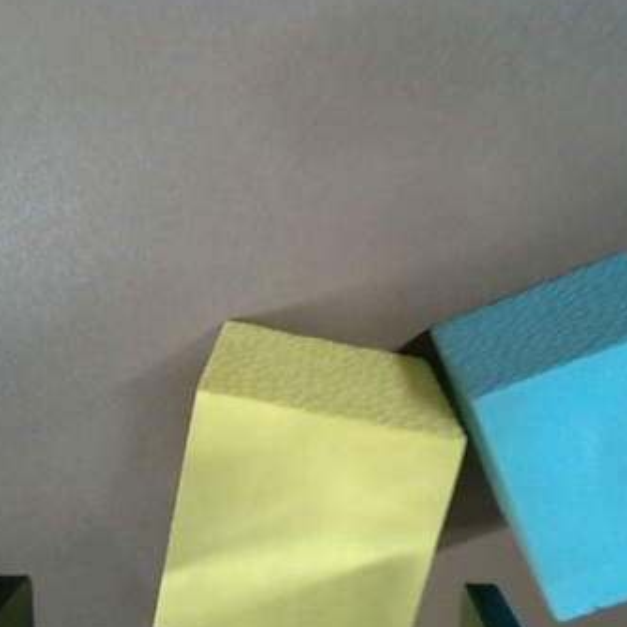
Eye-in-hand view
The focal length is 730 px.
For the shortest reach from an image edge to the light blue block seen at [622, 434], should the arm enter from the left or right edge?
right
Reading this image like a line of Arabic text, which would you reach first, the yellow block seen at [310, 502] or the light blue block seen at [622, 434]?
the light blue block
